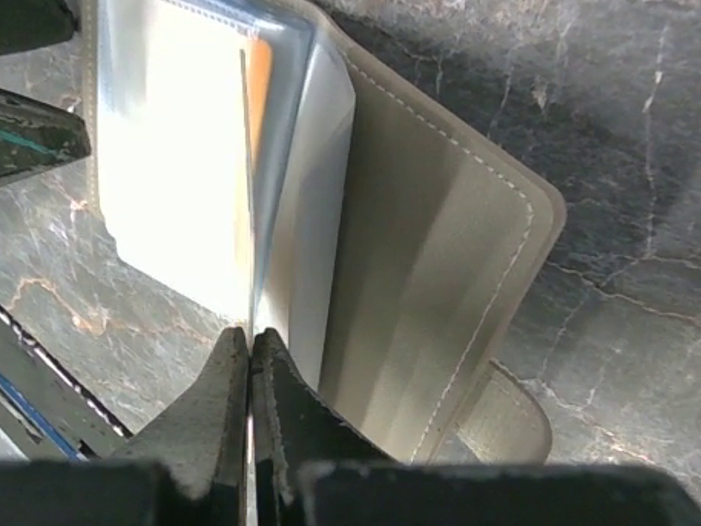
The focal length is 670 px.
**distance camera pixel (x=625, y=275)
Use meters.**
0.140 m.

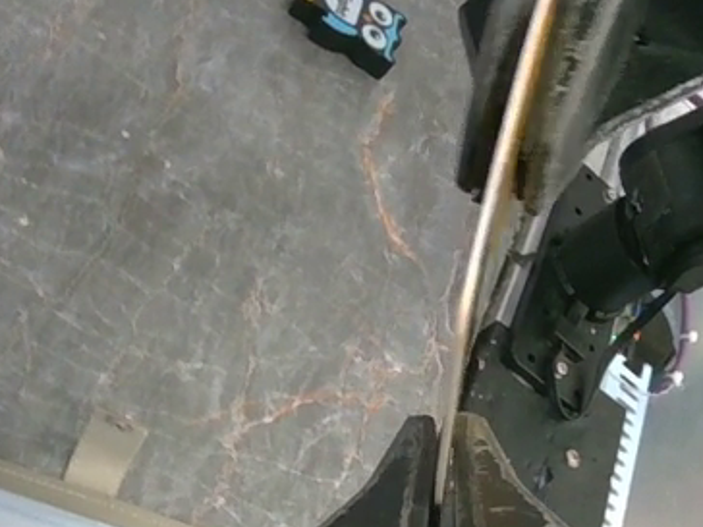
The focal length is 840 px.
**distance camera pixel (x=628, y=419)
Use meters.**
0.524 m.

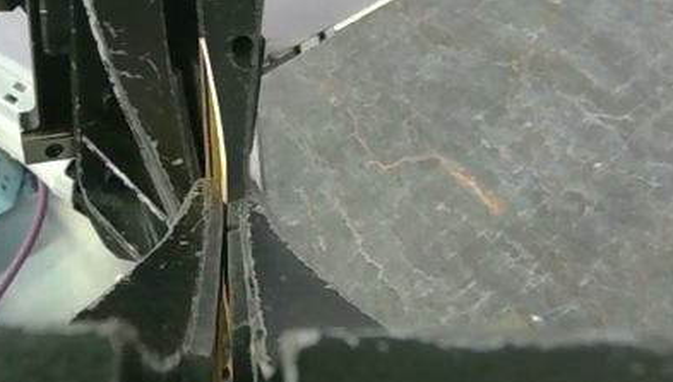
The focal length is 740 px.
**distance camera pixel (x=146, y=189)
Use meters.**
0.207 m.

